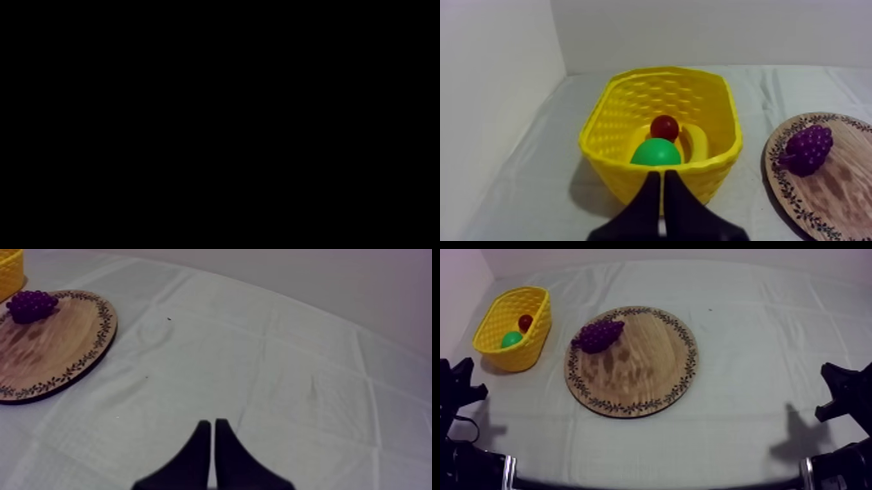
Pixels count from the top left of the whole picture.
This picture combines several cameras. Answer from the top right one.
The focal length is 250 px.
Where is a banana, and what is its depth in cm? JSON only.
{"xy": [697, 142], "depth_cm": 38.7}
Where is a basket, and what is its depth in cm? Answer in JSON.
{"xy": [607, 115], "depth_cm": 36.8}
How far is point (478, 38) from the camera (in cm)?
34.9
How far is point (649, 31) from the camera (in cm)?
62.7
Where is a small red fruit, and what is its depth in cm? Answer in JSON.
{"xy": [665, 126], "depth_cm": 39.6}
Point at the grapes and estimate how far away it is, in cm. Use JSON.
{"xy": [807, 149], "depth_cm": 30.5}
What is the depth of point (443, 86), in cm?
27.5
